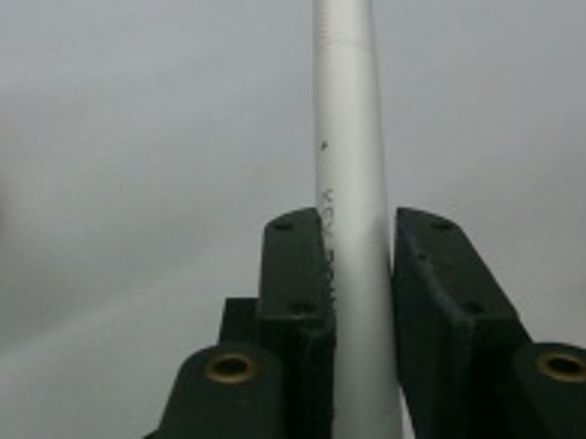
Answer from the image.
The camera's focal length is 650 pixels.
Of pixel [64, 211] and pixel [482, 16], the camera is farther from pixel [482, 16].
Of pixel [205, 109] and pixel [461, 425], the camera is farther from pixel [205, 109].
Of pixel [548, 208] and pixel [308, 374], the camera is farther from pixel [548, 208].
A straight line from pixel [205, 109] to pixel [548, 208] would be 4.8 in long.
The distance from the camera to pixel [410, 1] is 11.2 in.
